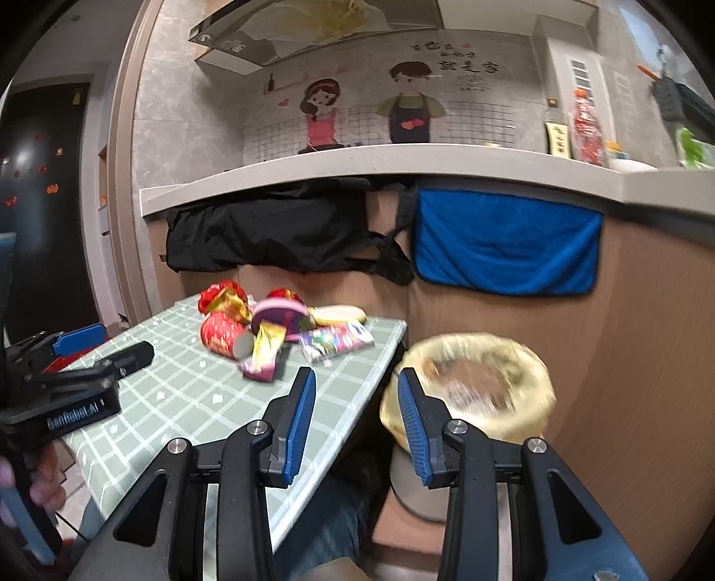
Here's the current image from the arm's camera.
How far is the spot at (238, 106) from where the picture was taken?
Options: 4299 millimeters | 2118 millimeters | 1044 millimeters | 514 millimeters
-> 1044 millimeters
Am I right that the spot at (153, 448) is closer to the camera than the spot at (196, 347), or not?
Options: Yes | No
-> Yes
At what distance from the camera does the spot at (230, 231) appear?
Options: 612 millimeters | 2672 millimeters | 1279 millimeters
-> 612 millimeters
If I'm looking through this camera, how far away is the spot at (554, 294)?
Options: 260 millimeters | 399 millimeters
-> 399 millimeters
Kindly provide the distance between the spot at (422, 453) and the spot at (230, 231).
Options: 308 millimeters | 670 millimeters
-> 670 millimeters
does the spot at (412, 263) exceed 270 millimeters in distance from the camera
Options: Yes | No
-> Yes
Any idea how far the spot at (238, 106) is from the spot at (412, 263)?
Options: 1873 millimeters | 1297 millimeters | 898 millimeters
-> 1297 millimeters
what depth is the spot at (422, 453) at
Options: 74 millimeters | 245 millimeters | 134 millimeters
-> 74 millimeters
